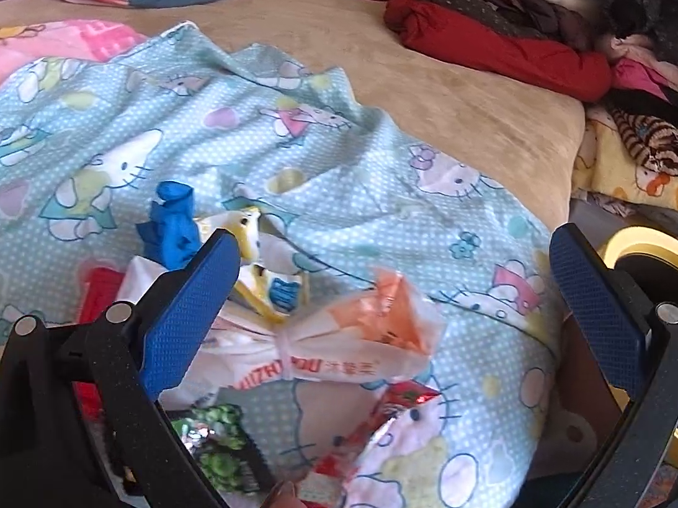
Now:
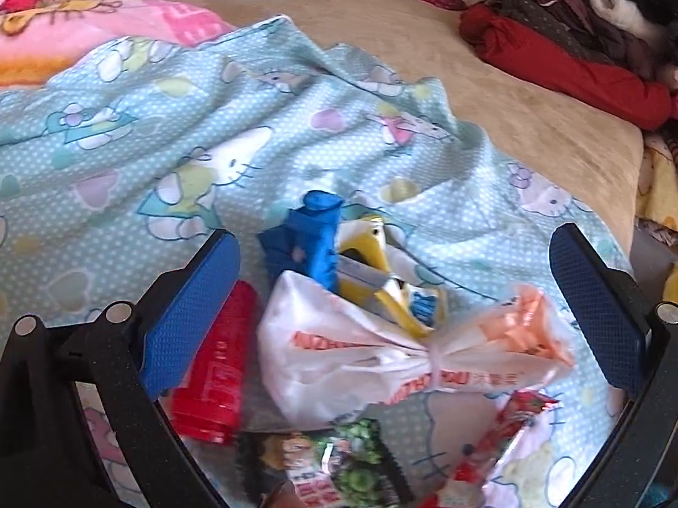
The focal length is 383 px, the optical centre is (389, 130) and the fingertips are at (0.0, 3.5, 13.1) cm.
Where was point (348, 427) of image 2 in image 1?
[206, 411]
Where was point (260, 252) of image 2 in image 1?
[141, 246]
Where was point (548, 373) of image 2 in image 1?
[404, 363]
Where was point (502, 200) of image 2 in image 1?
[398, 183]
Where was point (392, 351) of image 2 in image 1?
[235, 335]
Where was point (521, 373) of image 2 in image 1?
[376, 362]
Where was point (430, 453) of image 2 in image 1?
[298, 443]
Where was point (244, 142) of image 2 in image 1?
[134, 145]
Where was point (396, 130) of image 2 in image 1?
[291, 122]
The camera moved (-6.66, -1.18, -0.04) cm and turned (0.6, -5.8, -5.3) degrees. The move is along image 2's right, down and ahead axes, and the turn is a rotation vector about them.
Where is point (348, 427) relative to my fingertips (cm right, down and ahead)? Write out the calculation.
Match in image 1: (206, 411)
Lens distortion: too large to triangulate
Depth by eye: about 14.1 cm
Right of the camera: about -2.0 cm
Down from the camera: about 14.2 cm
From the fingertips = (right, down, depth) - fingertips = (-2.0, 14.2, 14.1) - (0.0, 3.5, 13.1) = (-2.0, 10.7, 1.0) cm
Would the fingertips close on that exact spot? no
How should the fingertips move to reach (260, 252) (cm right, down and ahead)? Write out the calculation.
Match in image 1: (141, 246)
Lens distortion: too large to triangulate
Depth by eye: about 22.7 cm
Right of the camera: about -8.3 cm
Down from the camera: about 7.8 cm
From the fingertips = (right, down, depth) - fingertips = (-8.3, 7.8, 22.7) - (0.0, 3.5, 13.1) = (-8.3, 4.3, 9.6) cm
Would the fingertips close on that exact spot? no
